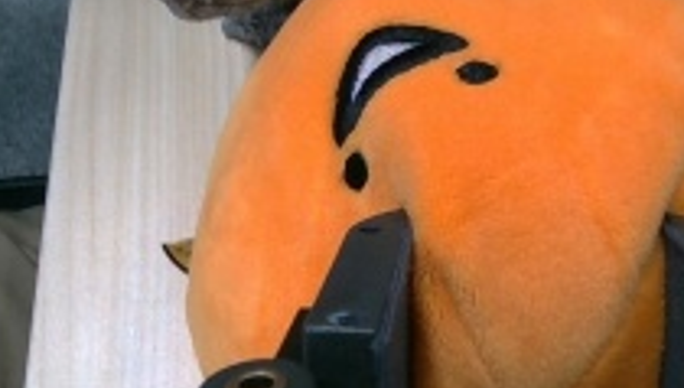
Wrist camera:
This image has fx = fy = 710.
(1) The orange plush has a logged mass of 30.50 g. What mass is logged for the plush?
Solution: 30.50 g
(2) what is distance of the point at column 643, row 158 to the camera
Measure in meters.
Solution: roughly 0.086 m
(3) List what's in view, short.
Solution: orange plush, pale wood-grain surface, black gripper jaw, fuzzy grey-brown item at top edge
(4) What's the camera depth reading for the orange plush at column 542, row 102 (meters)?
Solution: roughly 0.092 m
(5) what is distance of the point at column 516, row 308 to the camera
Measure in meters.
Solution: roughly 0.080 m
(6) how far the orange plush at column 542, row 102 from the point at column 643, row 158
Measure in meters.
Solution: roughly 0.015 m
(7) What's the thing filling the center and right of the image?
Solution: an orange plush toy
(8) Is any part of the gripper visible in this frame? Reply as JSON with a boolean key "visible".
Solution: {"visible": true}
